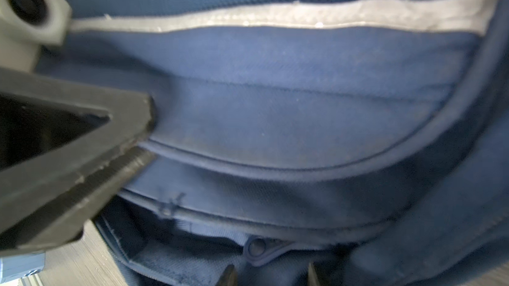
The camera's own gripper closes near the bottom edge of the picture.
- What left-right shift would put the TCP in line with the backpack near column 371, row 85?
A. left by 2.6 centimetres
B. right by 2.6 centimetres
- B. right by 2.6 centimetres
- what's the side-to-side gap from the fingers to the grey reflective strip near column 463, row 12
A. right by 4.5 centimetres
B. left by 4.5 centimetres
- A. right by 4.5 centimetres
